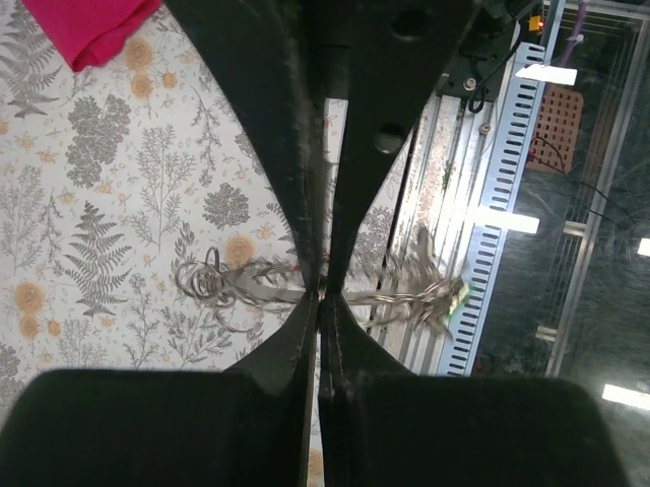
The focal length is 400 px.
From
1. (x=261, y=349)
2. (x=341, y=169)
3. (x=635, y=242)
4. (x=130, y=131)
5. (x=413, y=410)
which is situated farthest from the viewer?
(x=130, y=131)

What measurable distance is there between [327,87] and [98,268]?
539mm

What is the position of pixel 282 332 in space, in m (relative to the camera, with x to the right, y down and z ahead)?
(-0.011, 0.021, 0.099)

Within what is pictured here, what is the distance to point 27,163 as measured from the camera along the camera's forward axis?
535 millimetres

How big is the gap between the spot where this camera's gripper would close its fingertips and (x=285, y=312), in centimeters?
36.4

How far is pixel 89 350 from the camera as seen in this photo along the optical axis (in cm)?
54.0

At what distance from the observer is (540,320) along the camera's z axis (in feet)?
1.53

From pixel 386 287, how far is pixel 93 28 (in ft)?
1.60

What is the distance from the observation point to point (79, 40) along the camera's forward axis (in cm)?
49.0

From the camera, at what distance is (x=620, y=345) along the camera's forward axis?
0.46 metres

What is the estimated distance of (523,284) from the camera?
46.7 centimetres

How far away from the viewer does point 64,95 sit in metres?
0.52

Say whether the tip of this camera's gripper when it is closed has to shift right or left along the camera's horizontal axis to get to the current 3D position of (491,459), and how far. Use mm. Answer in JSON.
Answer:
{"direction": "right", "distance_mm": 16}

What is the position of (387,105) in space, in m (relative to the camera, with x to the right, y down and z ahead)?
(0.013, -0.032, 0.089)

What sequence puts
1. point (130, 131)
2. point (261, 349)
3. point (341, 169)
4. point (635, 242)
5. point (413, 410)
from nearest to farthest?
point (413, 410) < point (261, 349) < point (341, 169) < point (635, 242) < point (130, 131)

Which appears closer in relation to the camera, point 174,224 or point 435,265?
point 435,265

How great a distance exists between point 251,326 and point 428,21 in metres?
0.48

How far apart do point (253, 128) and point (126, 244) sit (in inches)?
19.39

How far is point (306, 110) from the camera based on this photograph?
9.5 cm

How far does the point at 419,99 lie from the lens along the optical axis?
8.6cm

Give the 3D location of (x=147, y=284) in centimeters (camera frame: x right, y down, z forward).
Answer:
(-24.0, 4.7, 52.4)

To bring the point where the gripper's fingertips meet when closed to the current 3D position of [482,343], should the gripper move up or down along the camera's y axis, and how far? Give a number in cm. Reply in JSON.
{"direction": "down", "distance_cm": 9.6}

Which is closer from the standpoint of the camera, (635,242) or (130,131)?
(635,242)

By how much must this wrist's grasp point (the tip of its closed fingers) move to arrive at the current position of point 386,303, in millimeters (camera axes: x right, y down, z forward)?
(76, 49, 338)

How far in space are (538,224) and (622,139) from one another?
14.7 cm

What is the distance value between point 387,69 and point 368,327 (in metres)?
0.44

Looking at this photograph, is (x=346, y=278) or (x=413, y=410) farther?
(x=346, y=278)
